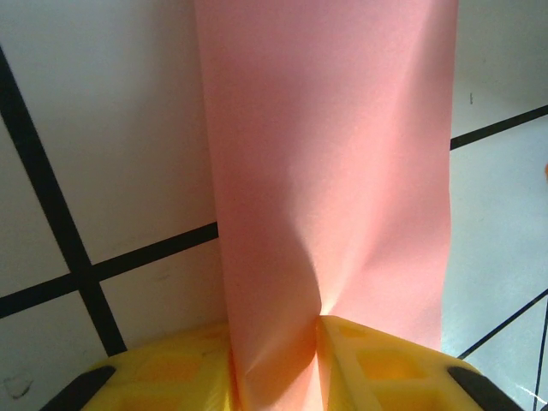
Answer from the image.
Input: How deep is the pink paper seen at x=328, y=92 relative to the fingertips, in the gripper's pointing direction in cm?
Output: 1.8 cm
Input: From the wrist cam's point of view, where is the pink paper relative to the gripper's aim, horizontally and vertically?
[A] right: 1.2 cm, up: 6.1 cm
[B] right: 1.2 cm, down: 6.1 cm
Output: A
